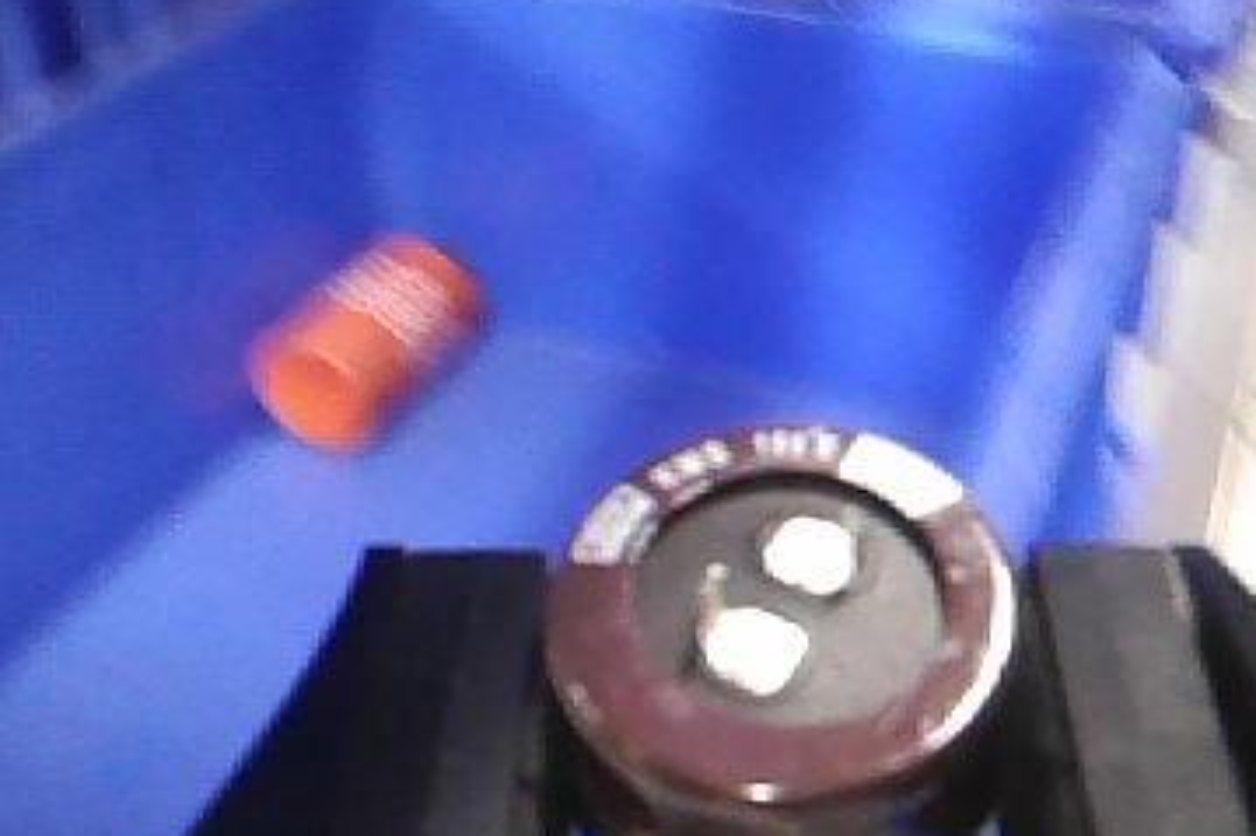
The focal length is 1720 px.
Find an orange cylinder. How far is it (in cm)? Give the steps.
Position in the image: (369, 330)
Endpoints: (279, 426), (450, 256)
Apparent span = √((450 - 279)² + (426 - 256)²) = 241 px
True span ≈ 9.4 cm
Distance from the camera = focal length · true span / apparent span = 1720 · 9.4 / 241 = 67.1 cm
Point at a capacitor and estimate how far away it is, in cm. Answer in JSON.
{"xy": [778, 764], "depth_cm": 9.0}
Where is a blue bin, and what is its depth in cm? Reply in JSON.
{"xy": [820, 169], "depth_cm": 63.1}
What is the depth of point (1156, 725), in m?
0.09
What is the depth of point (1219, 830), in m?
0.09
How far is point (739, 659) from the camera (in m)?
0.10
